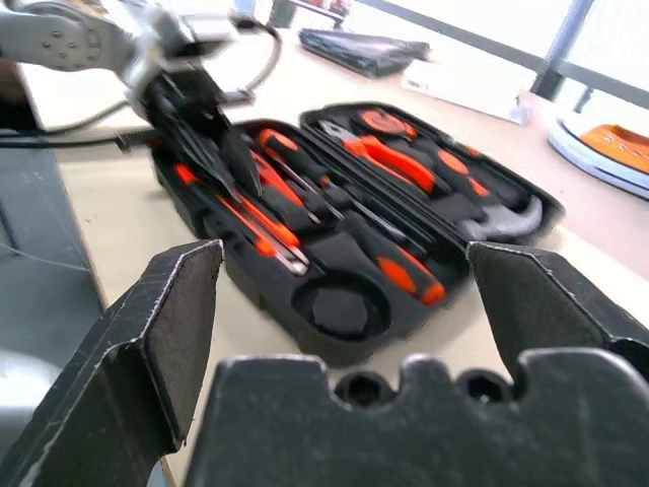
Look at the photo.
distance from camera to point (296,195):
31cm
nearer of point (289,308) and point (141,38):
point (289,308)
point (565,247) depth value:
35cm
3D dist point (496,239) to point (289,308):
19cm
